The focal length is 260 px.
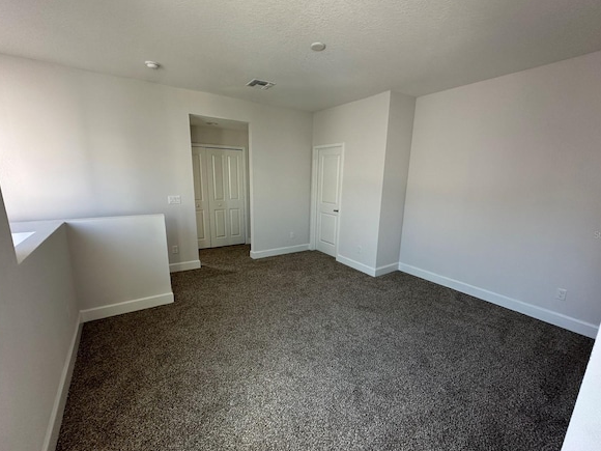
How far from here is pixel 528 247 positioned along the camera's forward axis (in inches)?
116

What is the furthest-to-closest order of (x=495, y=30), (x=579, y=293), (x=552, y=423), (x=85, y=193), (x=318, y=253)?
1. (x=318, y=253)
2. (x=85, y=193)
3. (x=579, y=293)
4. (x=495, y=30)
5. (x=552, y=423)

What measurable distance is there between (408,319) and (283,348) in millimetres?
1434

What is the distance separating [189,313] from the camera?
286 cm

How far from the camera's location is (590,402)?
694mm

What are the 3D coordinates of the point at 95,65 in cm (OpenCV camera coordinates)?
(-232, -180, 305)

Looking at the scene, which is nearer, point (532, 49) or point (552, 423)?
point (552, 423)

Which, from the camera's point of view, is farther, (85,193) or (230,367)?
(85,193)

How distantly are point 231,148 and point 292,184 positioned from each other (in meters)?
1.57

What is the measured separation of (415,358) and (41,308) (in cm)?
271

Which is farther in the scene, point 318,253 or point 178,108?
point 318,253

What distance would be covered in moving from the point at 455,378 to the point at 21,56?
518cm

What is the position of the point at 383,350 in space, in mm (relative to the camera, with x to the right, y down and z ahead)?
(747, 1129, 2301)

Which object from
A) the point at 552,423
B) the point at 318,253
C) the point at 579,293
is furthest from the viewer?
the point at 318,253

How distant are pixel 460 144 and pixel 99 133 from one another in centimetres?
461

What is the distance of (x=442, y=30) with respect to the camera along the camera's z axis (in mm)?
2149

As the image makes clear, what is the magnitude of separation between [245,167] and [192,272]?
8.64 ft

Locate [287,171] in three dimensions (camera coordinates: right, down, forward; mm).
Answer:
(-242, -992, 4927)

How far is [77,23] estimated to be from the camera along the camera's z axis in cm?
219

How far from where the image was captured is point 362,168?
4.14 meters

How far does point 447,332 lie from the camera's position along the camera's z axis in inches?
102

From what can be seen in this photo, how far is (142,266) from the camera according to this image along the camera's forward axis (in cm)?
292

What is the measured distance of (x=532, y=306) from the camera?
2933 millimetres
